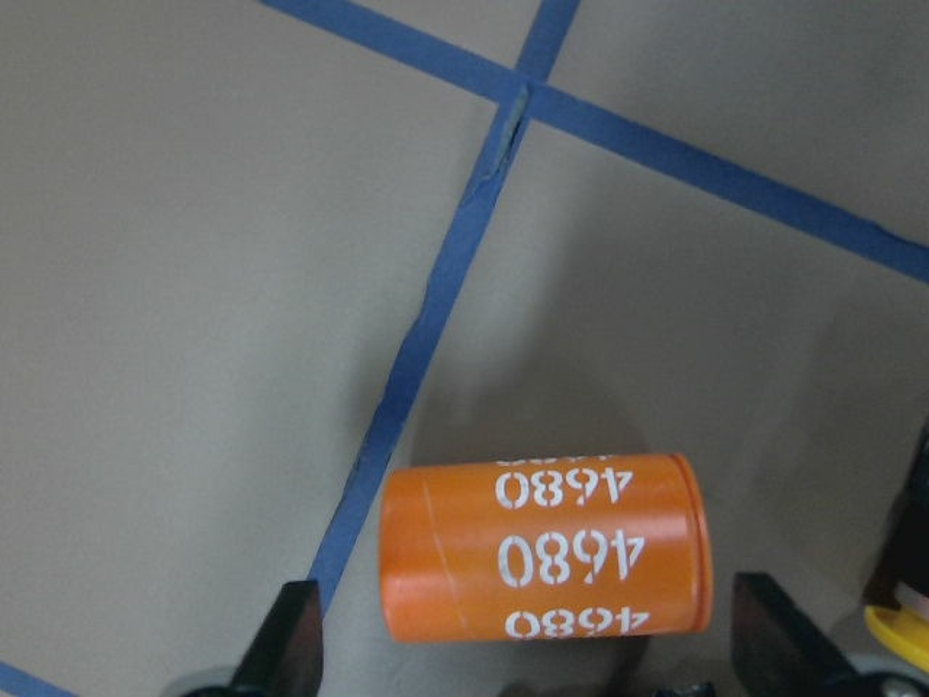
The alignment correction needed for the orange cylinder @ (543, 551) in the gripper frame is 0.006 meters to the right and 0.009 meters up.
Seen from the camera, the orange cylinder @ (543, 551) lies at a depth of 0.163 meters.
